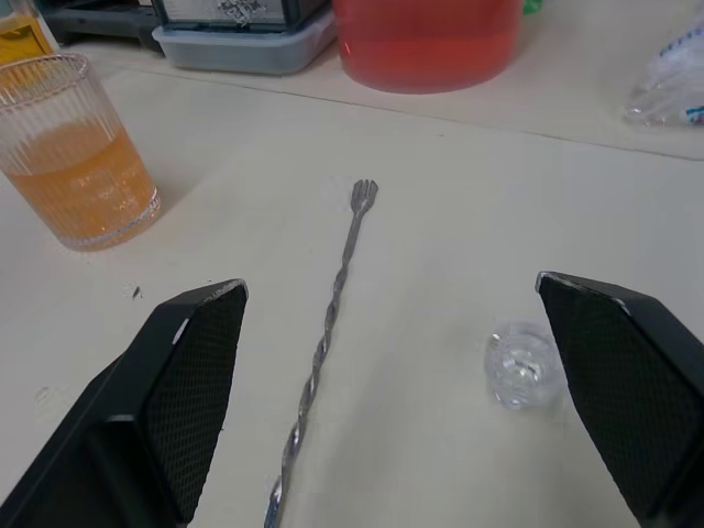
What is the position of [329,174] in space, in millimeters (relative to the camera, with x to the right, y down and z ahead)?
(-15, -58, 293)

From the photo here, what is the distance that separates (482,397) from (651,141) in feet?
0.762

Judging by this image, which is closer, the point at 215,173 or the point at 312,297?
the point at 312,297

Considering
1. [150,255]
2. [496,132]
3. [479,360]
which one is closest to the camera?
[479,360]

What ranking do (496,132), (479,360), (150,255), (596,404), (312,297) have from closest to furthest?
(596,404), (479,360), (312,297), (150,255), (496,132)

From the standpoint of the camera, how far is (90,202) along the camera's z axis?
0.247m

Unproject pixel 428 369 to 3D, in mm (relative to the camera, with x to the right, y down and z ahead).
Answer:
(33, 47, 185)

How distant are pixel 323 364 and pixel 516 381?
0.266 feet

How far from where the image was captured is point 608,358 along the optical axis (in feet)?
0.247

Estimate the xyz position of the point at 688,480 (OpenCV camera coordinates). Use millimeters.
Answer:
(49, 32, 62)

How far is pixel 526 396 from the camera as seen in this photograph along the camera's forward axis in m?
0.169

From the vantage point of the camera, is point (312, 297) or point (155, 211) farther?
point (155, 211)

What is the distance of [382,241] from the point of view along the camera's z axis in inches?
9.48

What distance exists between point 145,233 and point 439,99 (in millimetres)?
246

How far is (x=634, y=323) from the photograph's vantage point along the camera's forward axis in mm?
69

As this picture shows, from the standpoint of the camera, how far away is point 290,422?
17.4 centimetres

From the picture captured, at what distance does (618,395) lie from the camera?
73 millimetres

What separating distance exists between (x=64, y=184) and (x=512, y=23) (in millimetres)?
344

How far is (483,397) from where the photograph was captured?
17.3 centimetres

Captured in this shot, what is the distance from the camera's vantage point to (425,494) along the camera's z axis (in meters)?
0.150

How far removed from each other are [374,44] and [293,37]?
3.67 inches

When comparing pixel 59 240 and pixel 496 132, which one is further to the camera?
pixel 496 132

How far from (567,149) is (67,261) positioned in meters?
0.330
